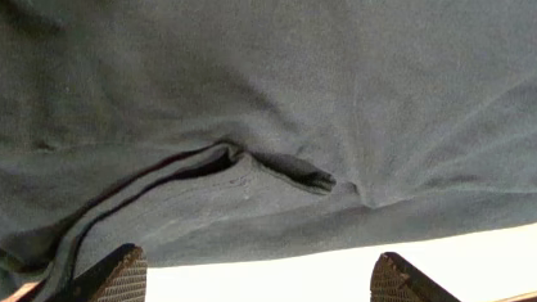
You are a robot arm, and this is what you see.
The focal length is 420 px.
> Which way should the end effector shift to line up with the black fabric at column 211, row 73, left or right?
Pretty sure it's left.
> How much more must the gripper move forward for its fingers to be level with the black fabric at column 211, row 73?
That'd be 11.5 centimeters.
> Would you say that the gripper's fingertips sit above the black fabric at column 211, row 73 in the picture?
No.
